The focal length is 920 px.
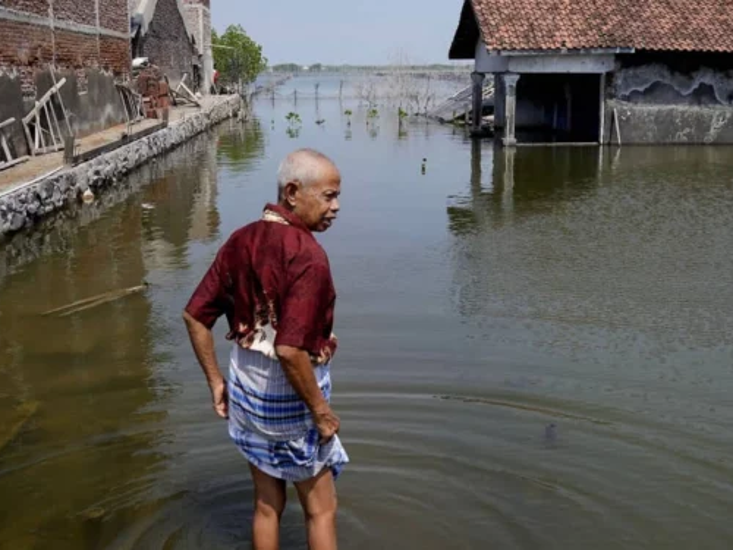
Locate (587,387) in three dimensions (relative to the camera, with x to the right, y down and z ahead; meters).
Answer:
(1.40, 0.72, 5.77)

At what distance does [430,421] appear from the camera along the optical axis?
528 centimetres

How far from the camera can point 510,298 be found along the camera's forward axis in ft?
26.1

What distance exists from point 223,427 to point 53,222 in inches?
297

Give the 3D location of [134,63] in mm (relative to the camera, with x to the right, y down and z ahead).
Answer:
(-6581, -5990, 26397)

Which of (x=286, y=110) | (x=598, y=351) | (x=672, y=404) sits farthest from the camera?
(x=286, y=110)

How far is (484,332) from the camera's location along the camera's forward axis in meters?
6.97

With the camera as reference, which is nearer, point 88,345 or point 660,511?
point 660,511

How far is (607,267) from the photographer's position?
9.02 meters

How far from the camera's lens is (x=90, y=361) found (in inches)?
251

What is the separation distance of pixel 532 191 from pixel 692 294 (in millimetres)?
6721

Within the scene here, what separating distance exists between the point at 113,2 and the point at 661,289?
1752 cm

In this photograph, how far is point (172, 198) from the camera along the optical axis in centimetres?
1429

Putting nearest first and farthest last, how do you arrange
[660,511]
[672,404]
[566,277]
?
1. [660,511]
2. [672,404]
3. [566,277]

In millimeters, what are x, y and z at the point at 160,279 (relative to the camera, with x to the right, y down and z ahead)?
(-1960, 42, 8858)

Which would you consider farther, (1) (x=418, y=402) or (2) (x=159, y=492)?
(1) (x=418, y=402)

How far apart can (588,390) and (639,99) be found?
1730cm

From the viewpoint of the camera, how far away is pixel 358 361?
249 inches

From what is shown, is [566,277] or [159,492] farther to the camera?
[566,277]

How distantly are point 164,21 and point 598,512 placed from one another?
30623mm

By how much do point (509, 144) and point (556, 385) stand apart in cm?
1575

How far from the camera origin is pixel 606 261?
30.4 feet

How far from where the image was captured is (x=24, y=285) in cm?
862
